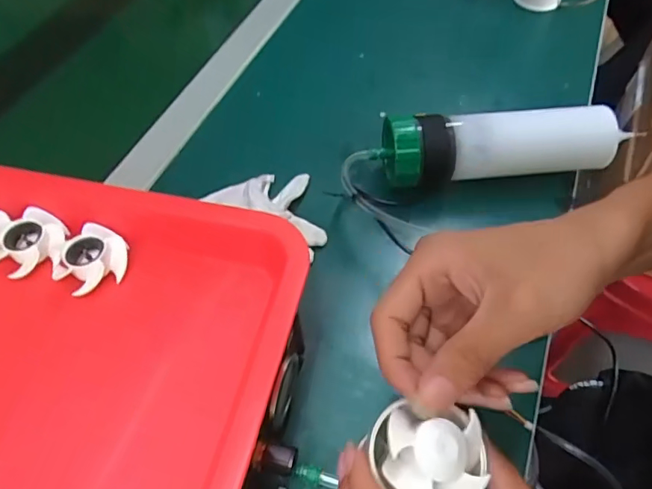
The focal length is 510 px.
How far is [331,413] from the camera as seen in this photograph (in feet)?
1.098

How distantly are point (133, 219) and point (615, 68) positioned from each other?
46.75 inches

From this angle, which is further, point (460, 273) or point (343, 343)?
point (343, 343)

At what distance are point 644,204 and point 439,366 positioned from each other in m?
0.140

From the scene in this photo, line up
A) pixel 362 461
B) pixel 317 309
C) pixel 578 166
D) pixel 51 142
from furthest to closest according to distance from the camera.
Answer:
pixel 51 142 > pixel 578 166 > pixel 317 309 > pixel 362 461

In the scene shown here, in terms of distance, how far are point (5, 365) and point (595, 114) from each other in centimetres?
46.9

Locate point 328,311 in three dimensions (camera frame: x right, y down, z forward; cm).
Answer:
(0.3, 5.0, 38.0)

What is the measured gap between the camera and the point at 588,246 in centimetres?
22.9

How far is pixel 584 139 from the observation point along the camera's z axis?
42.5cm

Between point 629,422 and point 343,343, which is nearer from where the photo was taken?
point 343,343

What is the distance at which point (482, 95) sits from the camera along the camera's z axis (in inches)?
32.59

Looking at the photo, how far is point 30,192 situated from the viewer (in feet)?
1.120

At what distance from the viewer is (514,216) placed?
44.5 cm

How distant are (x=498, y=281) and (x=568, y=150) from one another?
26.5 centimetres

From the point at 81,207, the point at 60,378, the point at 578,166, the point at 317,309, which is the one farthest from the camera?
the point at 578,166

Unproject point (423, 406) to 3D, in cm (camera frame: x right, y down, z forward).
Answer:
(4.2, 6.9, 21.4)

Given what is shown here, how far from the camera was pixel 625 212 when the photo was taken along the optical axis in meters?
0.247

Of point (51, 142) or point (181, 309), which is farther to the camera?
point (51, 142)

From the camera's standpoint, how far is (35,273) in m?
0.327

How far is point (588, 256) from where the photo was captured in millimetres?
225

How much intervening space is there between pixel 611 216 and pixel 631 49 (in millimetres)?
1117

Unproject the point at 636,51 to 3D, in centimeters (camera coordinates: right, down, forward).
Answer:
(71.2, -44.3, 112.9)

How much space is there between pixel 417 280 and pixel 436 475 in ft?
0.267
